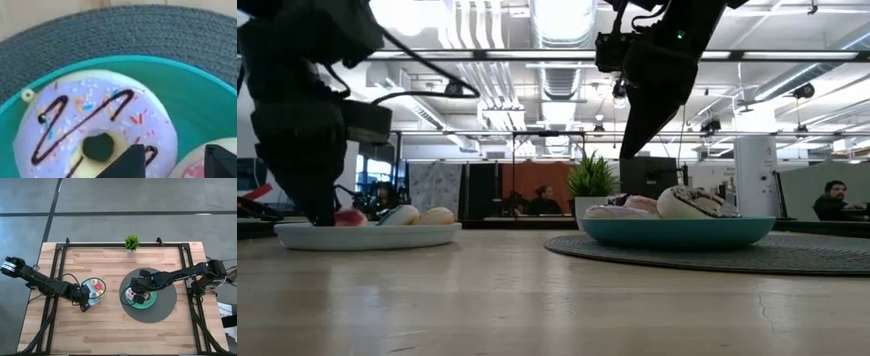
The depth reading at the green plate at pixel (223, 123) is 191 mm.
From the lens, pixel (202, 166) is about 154 mm away.
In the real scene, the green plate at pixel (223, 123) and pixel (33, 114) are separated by 107 mm, point to point.
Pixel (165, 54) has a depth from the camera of 214 mm.
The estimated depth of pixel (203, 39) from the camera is 217 mm.
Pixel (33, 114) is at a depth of 164 mm.
